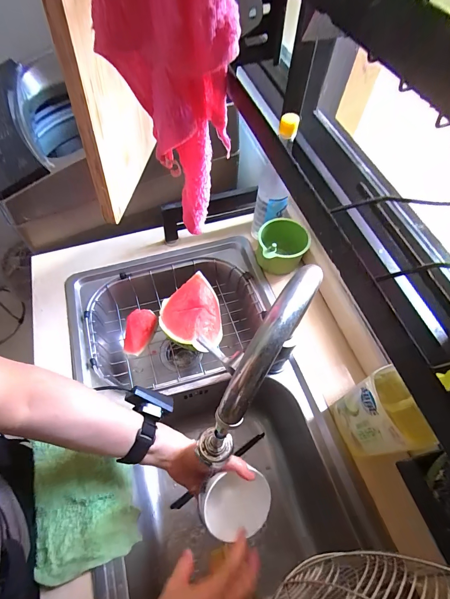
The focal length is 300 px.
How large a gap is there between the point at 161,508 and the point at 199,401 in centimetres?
25.0

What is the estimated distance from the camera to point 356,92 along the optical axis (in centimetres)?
74.5

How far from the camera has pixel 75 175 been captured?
0.621 meters

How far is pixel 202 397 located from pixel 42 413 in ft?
1.037

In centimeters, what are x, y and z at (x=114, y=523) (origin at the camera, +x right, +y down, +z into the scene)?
(-16.6, 33.8, 39.0)

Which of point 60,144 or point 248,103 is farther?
point 60,144

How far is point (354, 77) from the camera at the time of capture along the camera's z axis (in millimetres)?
722

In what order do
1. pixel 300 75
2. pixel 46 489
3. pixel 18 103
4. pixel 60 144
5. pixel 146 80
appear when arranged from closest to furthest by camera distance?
pixel 146 80, pixel 46 489, pixel 300 75, pixel 18 103, pixel 60 144

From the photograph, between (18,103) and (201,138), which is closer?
(201,138)

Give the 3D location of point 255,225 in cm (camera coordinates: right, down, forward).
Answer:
(6.3, -15.9, 72.6)

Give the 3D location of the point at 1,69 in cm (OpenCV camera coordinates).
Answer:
(-61.5, -61.4, 85.1)

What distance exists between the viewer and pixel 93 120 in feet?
1.094

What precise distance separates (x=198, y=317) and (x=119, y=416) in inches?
9.92

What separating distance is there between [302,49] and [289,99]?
0.240ft

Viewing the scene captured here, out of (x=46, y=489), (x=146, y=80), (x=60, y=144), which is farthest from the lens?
(x=60, y=144)

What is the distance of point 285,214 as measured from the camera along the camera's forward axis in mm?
693

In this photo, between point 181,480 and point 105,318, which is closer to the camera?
point 181,480

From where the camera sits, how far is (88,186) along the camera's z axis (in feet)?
2.110

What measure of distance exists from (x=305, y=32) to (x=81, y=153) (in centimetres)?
42.5

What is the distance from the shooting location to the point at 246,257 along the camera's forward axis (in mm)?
738

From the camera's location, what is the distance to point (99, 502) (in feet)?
1.304

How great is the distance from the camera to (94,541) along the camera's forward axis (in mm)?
370

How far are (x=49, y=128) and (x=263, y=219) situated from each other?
2.422ft
